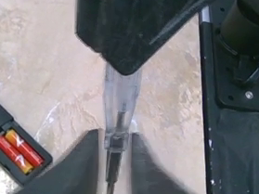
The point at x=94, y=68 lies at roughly 407 mm from the camera.
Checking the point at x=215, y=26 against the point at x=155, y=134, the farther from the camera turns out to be the point at x=215, y=26.
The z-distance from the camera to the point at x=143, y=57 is 107 mm.
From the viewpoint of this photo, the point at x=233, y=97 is 414 mm away.
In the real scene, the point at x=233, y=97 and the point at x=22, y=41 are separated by 247 mm, point to point.
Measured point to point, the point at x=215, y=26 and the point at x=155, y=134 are 179 mm apart.
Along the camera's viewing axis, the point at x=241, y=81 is 427 mm out.
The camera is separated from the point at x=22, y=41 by 405 mm.
